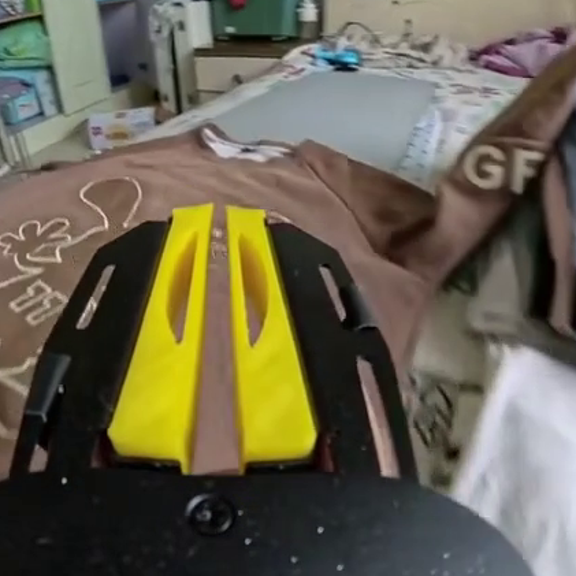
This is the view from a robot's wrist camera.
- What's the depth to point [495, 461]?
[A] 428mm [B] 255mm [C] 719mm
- [B] 255mm
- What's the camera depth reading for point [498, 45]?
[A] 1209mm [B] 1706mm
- [B] 1706mm
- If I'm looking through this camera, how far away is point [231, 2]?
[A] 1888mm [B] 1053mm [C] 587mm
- [A] 1888mm
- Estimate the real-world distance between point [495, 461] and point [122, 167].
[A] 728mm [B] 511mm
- [A] 728mm
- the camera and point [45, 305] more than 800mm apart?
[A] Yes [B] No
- [B] No
